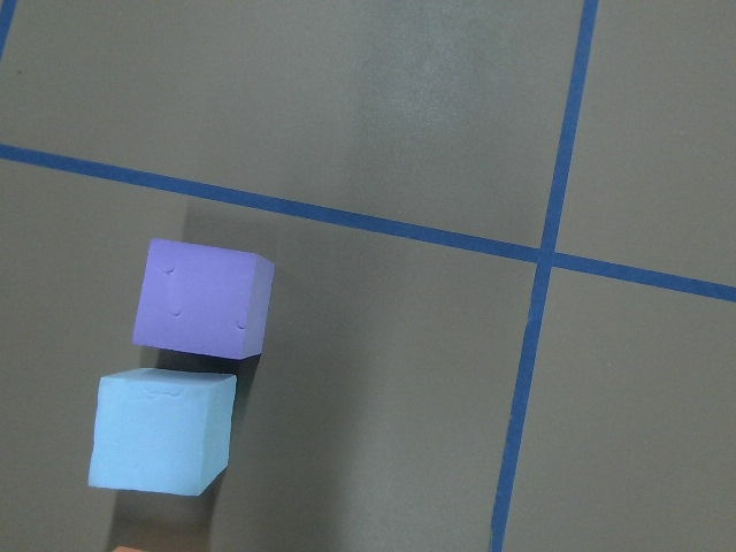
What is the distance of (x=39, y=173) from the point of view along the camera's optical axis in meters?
0.359

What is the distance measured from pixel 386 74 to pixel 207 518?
32.0cm

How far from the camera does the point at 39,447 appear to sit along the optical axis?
13.57 inches

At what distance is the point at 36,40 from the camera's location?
0.366 meters

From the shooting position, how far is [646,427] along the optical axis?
35.1cm

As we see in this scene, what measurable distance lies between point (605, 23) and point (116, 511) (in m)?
0.468

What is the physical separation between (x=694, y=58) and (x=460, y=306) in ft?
0.791

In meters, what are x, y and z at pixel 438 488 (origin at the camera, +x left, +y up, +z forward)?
(-0.046, -0.140, 0.347)

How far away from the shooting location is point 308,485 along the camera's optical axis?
0.346 m

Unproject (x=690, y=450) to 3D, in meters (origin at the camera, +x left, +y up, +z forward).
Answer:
(-0.214, -0.117, 0.351)

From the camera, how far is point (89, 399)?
1.141 feet

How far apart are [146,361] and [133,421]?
0.078 metres

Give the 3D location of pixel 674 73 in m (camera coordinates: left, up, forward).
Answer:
(-0.214, 0.141, 0.370)

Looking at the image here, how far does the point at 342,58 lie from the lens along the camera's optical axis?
0.368 m

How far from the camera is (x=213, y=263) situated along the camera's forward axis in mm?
296

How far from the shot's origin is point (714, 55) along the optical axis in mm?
371

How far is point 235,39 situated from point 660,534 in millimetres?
439

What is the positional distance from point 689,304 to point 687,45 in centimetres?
18.2
